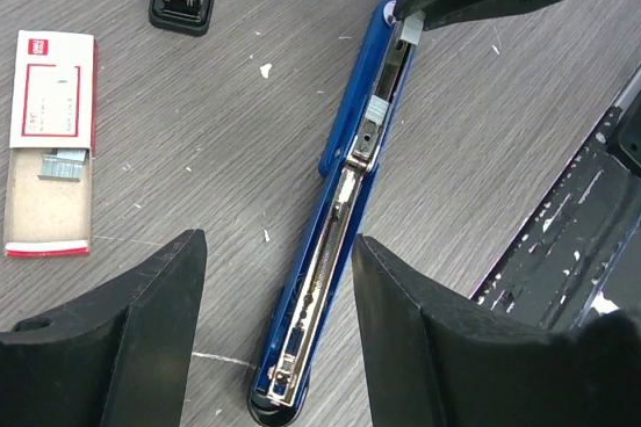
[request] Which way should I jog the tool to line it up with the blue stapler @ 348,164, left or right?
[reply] right
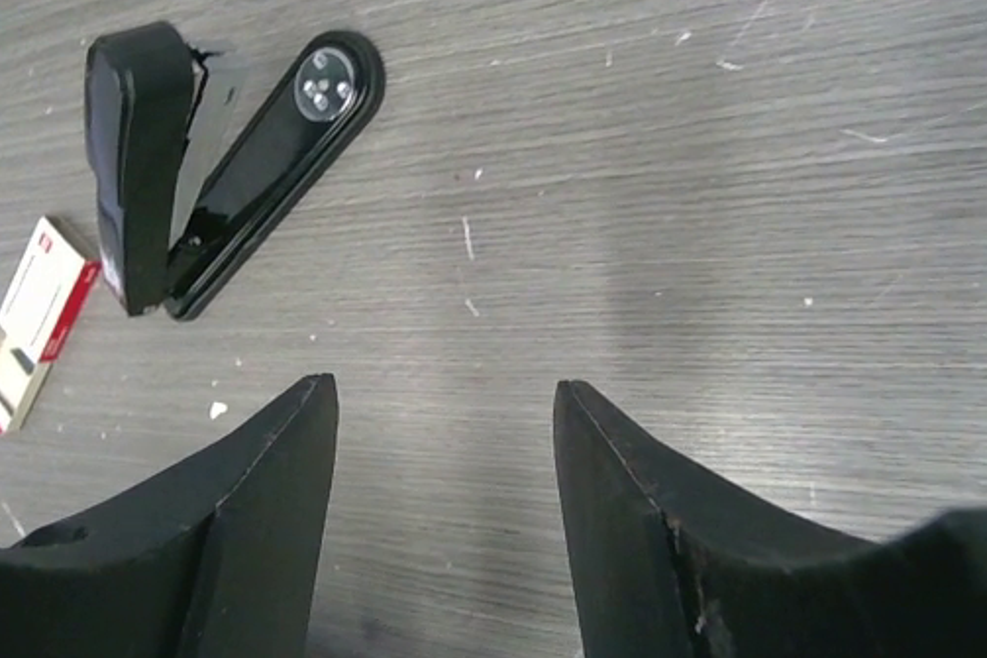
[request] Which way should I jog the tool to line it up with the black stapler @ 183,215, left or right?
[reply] left
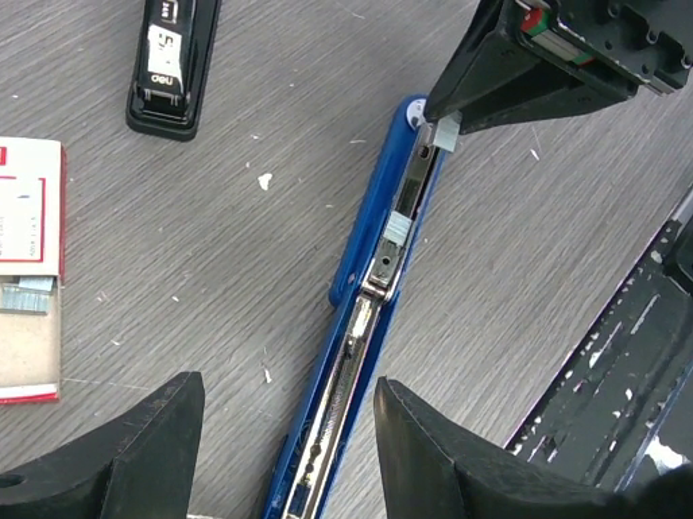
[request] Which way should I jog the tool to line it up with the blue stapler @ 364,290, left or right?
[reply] right
